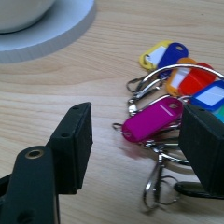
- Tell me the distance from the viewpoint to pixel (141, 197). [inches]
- 5.0 inches
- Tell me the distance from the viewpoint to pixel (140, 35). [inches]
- 8.5 inches
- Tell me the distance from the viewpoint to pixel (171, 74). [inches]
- 6.8 inches
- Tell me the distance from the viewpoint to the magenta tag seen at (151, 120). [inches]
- 5.5 inches
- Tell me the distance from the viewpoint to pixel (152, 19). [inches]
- 9.0 inches
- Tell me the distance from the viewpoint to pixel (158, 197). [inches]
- 5.0 inches
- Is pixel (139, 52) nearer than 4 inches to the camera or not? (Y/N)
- N
